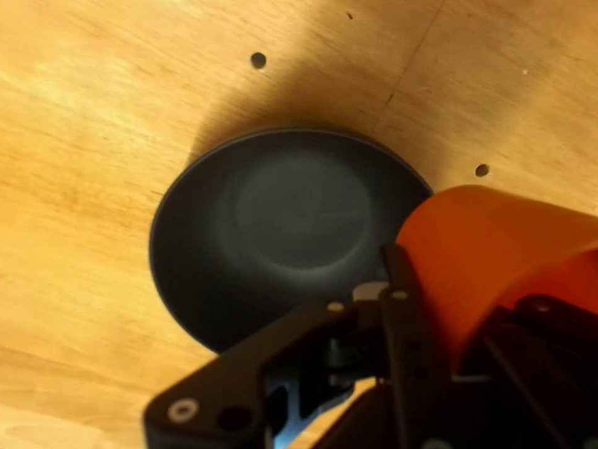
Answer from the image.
[request] Say the depth of the point at (12, 362).
Options: 401 millimeters | 850 millimeters
[reply] 401 millimeters
[request] Depth of the bowl located at (298, 212) from the viewer?
Options: 315 millimeters | 621 millimeters
[reply] 315 millimeters
[request] Taking depth into account, what's the distance between the bowl located at (298, 212) and the point at (549, 53)?
Options: 314 millimeters | 105 millimeters | 544 millimeters | 182 millimeters
[reply] 182 millimeters
[request] what is distance of the point at (549, 53) to the camera
Options: 482 millimeters | 259 millimeters | 1670 millimeters | 897 millimeters
[reply] 259 millimeters
